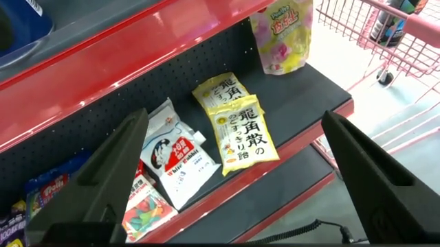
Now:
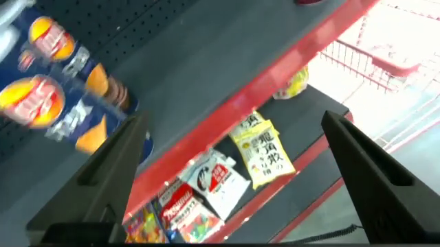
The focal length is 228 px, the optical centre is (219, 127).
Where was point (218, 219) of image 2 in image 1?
[171, 208]
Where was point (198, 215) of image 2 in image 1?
[144, 199]
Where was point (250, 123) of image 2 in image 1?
[231, 95]
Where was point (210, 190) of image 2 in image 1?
[166, 169]
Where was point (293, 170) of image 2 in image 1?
[276, 157]
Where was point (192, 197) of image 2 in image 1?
[140, 175]
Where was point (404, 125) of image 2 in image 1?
[392, 136]
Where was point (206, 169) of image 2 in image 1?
[166, 141]
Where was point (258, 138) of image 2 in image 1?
[238, 114]
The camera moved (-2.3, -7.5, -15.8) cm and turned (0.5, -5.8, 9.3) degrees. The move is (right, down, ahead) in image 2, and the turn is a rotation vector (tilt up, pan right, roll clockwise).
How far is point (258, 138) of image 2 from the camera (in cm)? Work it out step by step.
Match in image 1: (238, 114)
Lens distortion: small
Corrected for the turn = (238, 114) rotated by (-0.5, 5.8, -9.3) degrees = (259, 111)
Shift in y = 111 - 138 = -27 px
Pixels from centre = 111 - 127 = -16 px
Depth = (focal length * move down - pixels from centre * move ahead) / shift = (228 * (-7.5) - (-16) * (-15.8)) / (-27) = (-1710 - 252.8) / (-27) = -1962.8 / (-27) = 72.7 cm
